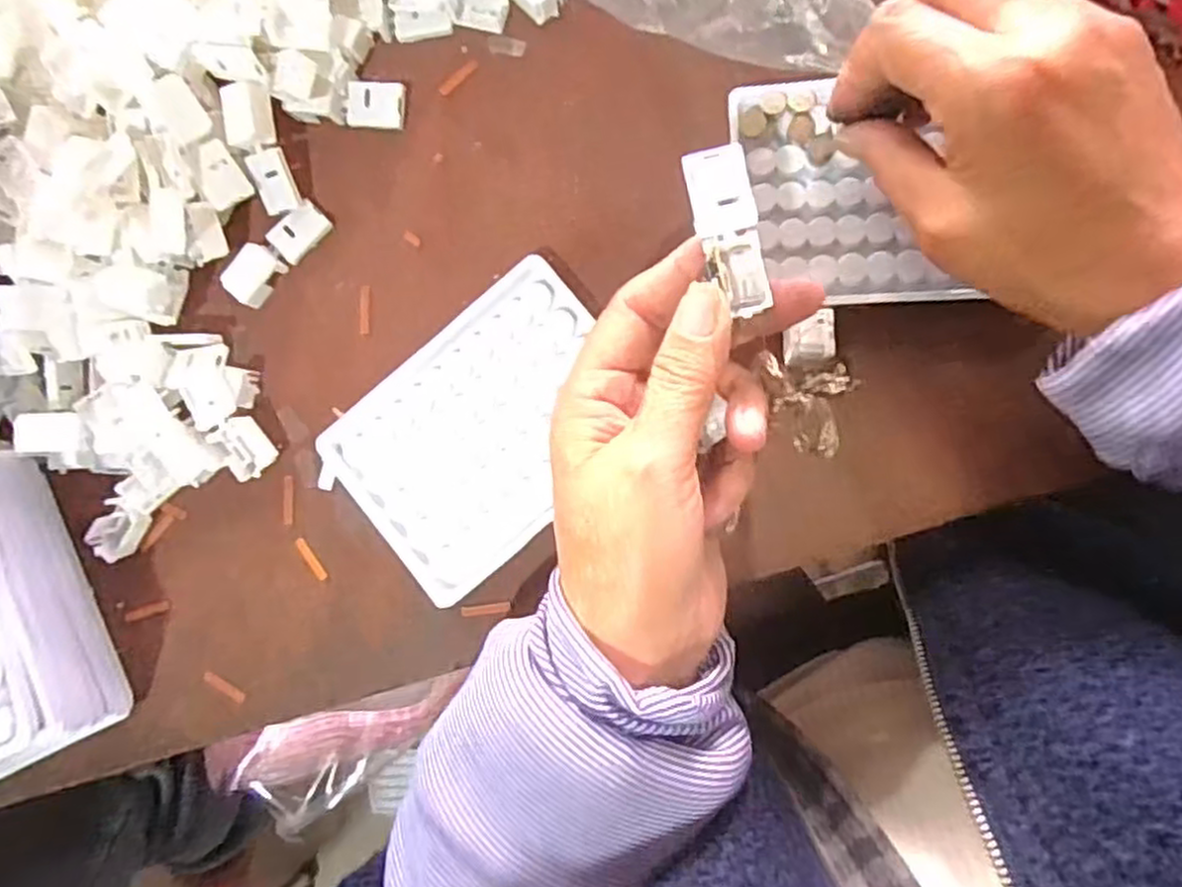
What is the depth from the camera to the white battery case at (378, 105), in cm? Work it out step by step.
Opposite edges: (344, 105), (405, 105)
Physical size across the view: about 2.9 cm
Size in the image = 405 - 344 = 61 px
Focal length: about 760 px
Depth = focal length * physical size / size in the image = 760 * 2.9 / 61 = 36.1 cm
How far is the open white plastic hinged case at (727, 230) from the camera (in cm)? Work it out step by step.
Opposite edges: (709, 148), (750, 318)
Physical size across the view: about 5.8 cm
Size in the image = sqrt((750 - 709)^2 + (318 - 148)^2) = 175 px
Depth = focal length * physical size / size in the image = 760 * 5.8 / 175 = 25.2 cm
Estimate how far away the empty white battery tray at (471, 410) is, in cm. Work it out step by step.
Opposite edges: (321, 489), (564, 279)
Physical size across the view: about 14.2 cm
Size in the image = sqrt((564 - 321)^2 + (489 - 279)^2) = 321 px
Depth = focal length * physical size / size in the image = 760 * 14.2 / 321 = 33.6 cm
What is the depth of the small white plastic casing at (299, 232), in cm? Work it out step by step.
Opposite edges: (276, 253), (321, 211)
Physical size across the view: about 2.9 cm
Size in the image = sqrt((321 - 276)^2 + (253 - 211)^2) = 62 px
Depth = focal length * physical size / size in the image = 760 * 2.9 / 62 = 35.5 cm
